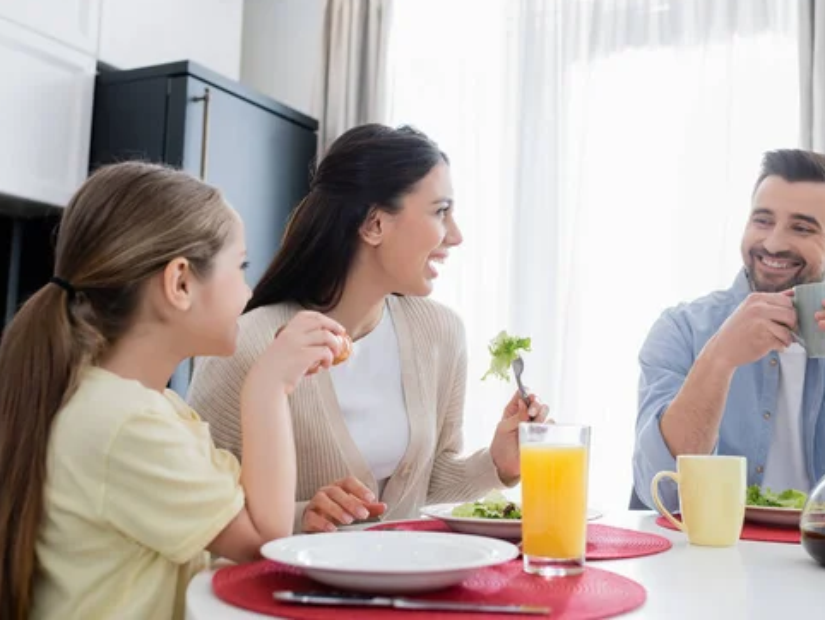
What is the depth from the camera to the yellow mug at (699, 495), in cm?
108.1
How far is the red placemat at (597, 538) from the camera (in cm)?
108.0
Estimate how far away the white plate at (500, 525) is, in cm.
108.3
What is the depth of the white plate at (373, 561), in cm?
85.0
